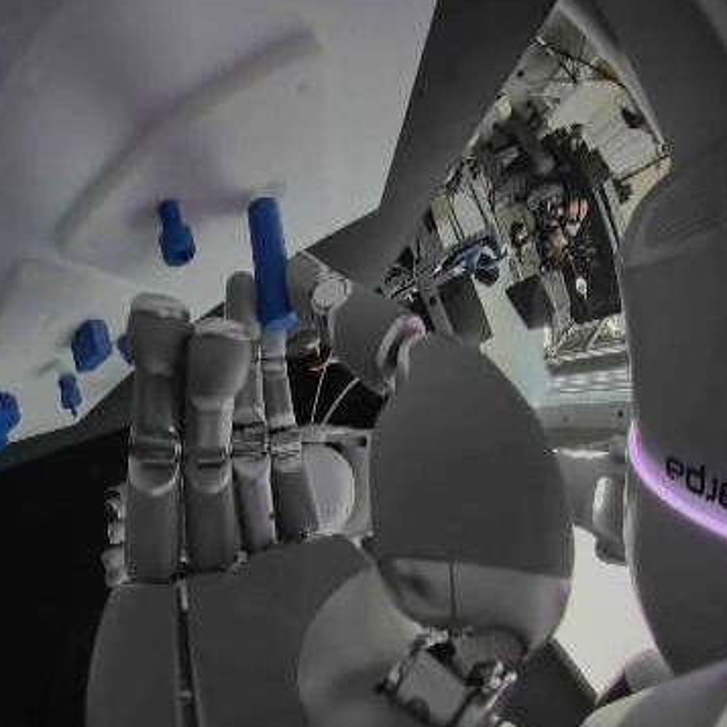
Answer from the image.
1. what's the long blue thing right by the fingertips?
a blue cylindrical peg
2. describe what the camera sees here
A grey robot hand with its fingers extended is next to a white surface with several blue parts on it, with a cluttered workspace in the background.
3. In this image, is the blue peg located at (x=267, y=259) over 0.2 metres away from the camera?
no
